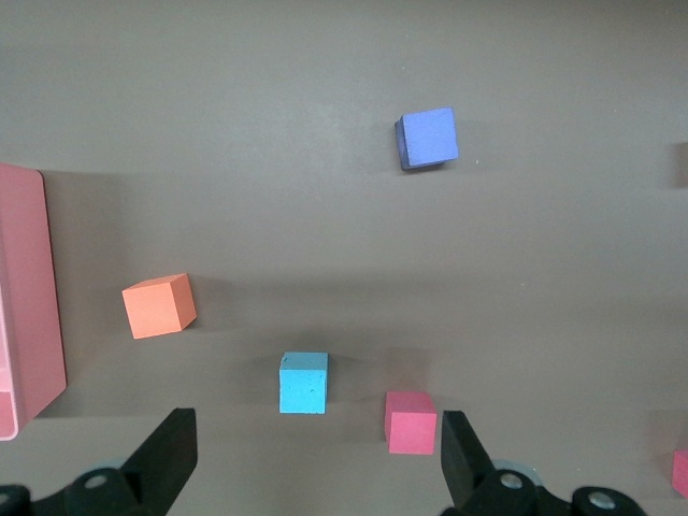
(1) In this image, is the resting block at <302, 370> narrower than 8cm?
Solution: Yes.
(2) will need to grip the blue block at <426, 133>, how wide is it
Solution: 6.7cm.
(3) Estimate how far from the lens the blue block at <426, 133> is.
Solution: 47.8cm.
